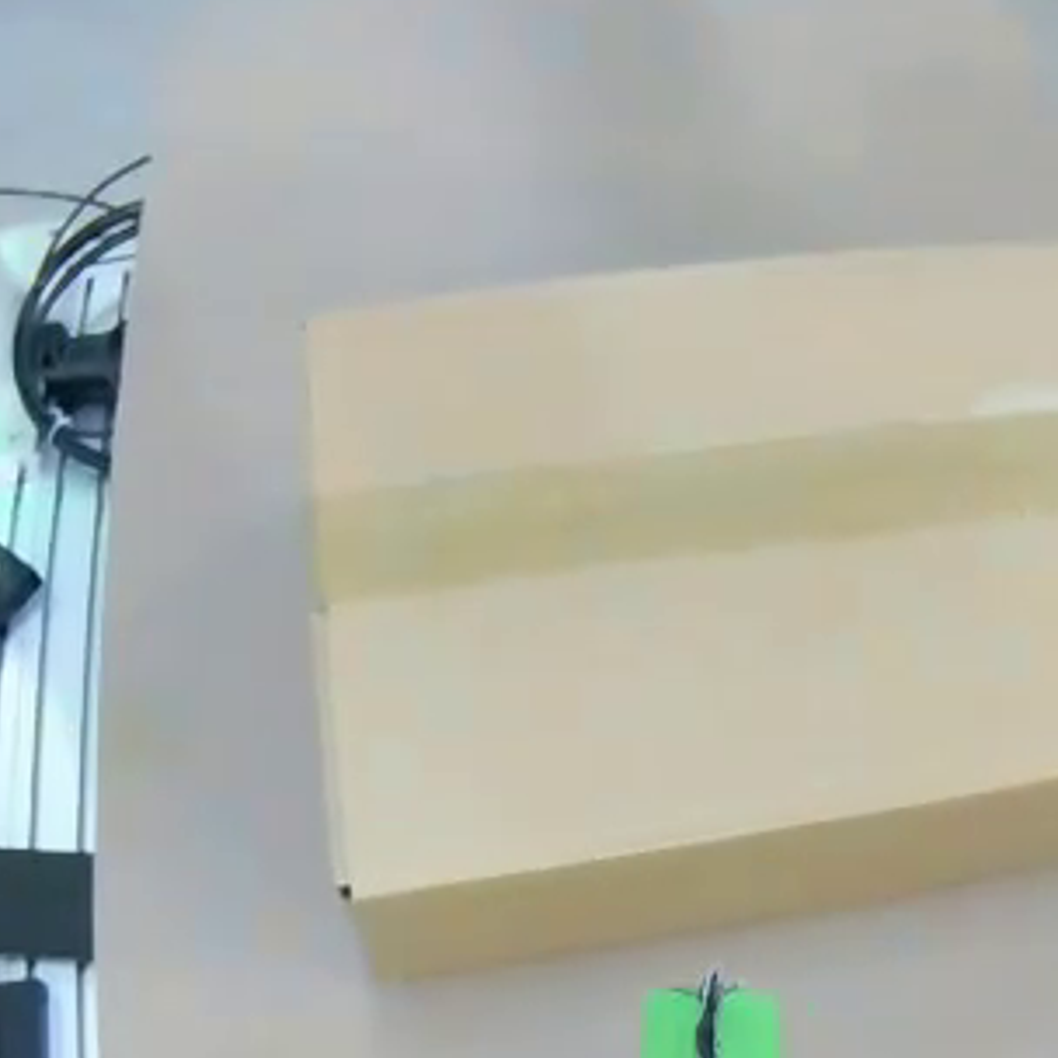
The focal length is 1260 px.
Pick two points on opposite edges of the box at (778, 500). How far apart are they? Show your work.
Real size ≈ 26.5 cm
Endpoints: (740, 265), (844, 907)
Size in the image = √((844 − 740)² + (907 − 265)²) = 650 px
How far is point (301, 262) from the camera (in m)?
0.64
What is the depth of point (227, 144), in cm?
69.3
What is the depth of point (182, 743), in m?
0.51
